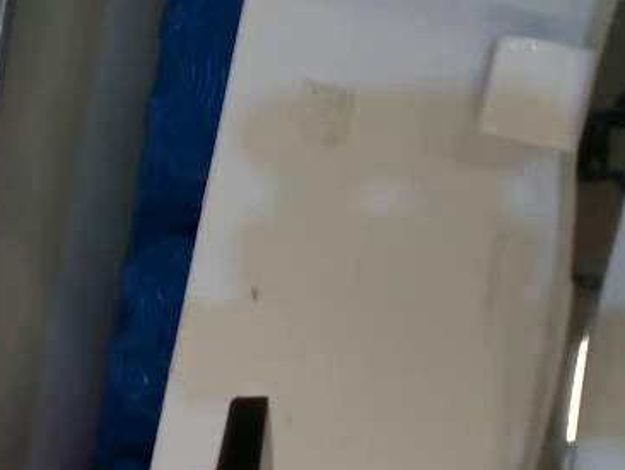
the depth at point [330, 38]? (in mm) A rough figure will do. 353
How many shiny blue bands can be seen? There is one.
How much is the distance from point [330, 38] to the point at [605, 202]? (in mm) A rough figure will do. 107
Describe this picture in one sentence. A white surface with a beige tint fills most of the view, with a shiny blue band along its left side, a pale squarish piece near the top right and a dark object at the bottom edge.
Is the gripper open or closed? It isn't possible to tell from this photo.
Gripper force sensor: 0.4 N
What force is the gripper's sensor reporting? 0.4 N
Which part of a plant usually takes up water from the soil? The roots
